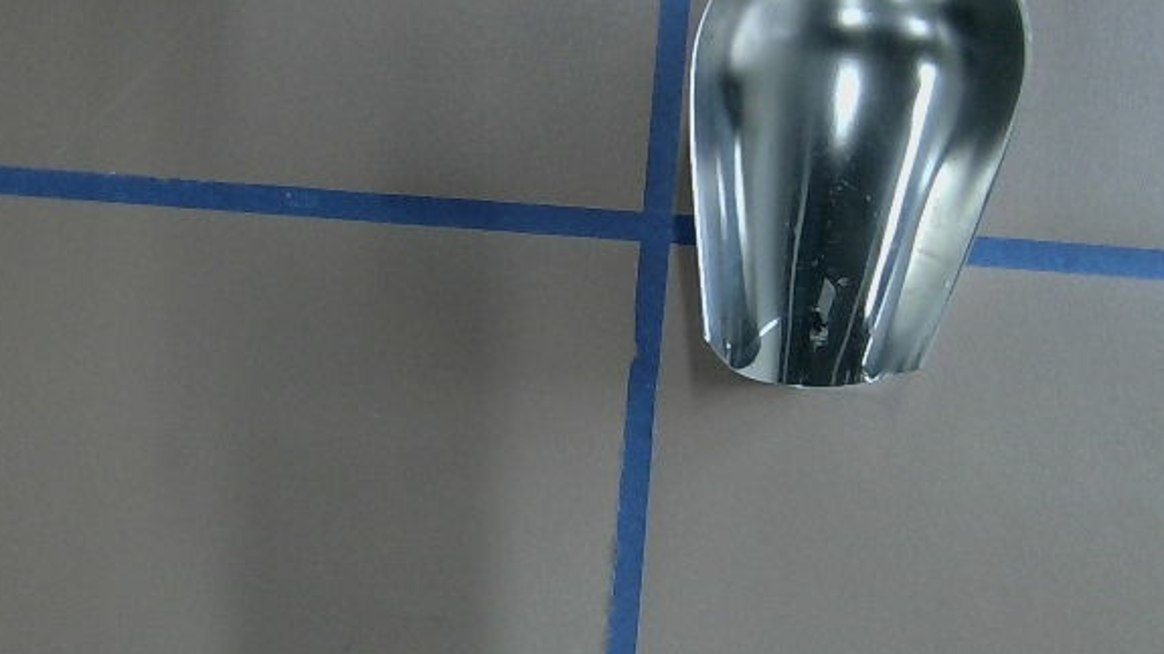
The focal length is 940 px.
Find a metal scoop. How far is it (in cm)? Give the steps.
Pixel: (857, 67)
Endpoints: (691, 71), (1003, 149)
Size in pixels = sqrt((1003 - 691)^2 + (149 - 71)^2) = 322 px
Real size ≈ 9.6 cm
Distance from the camera = focal length * real size / size in pixels = 940 * 9.6 / 322 = 28.0 cm
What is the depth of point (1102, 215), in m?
0.311
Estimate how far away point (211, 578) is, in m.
0.324
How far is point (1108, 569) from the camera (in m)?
0.312
